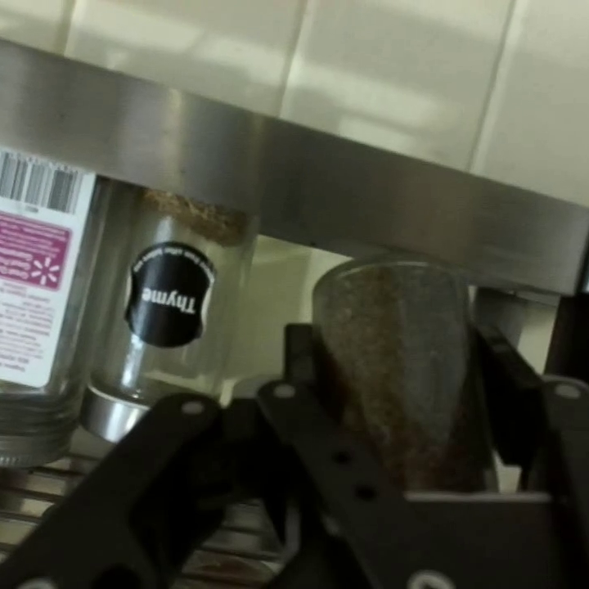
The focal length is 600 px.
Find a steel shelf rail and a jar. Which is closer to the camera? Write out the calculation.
Steel shelf rail: pixel (351, 199), depth ≈ 15.3 cm
Jar: pixel (177, 258), depth ≈ 17.9 cm
Comparison: 15.3 < 17.9
Answer: steel shelf rail
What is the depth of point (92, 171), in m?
0.143
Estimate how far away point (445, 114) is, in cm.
24.0
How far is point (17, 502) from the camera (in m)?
0.200
